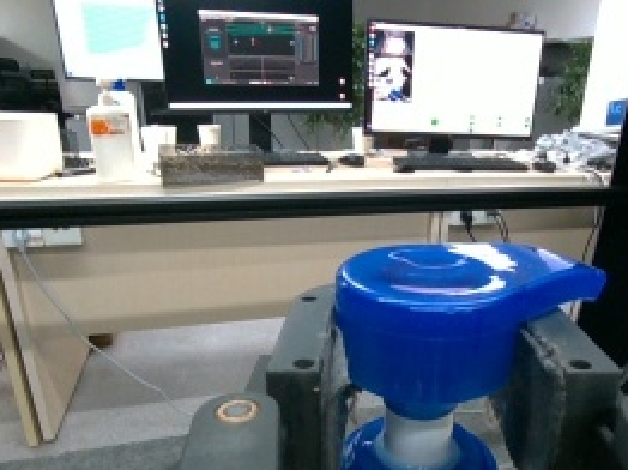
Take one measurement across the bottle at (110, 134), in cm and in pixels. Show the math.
Actual size ≈ 9.4 cm
Opposite edges: (91, 136), (131, 132)
Apparent size = √((131 − 91)² + (136 − 132)²) = 40 px
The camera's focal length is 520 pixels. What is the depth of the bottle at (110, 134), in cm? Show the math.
Depth = focal length × actual size / apparent size = 520 × 9.4 / 40 = 122.2 cm
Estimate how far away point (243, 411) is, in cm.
7.1
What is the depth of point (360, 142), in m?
1.824
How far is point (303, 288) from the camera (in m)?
1.608
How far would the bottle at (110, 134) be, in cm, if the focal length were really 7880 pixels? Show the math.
Depth = focal length × actual size / apparent size = 7880 × 9.4 / 40 = 1851.8 cm
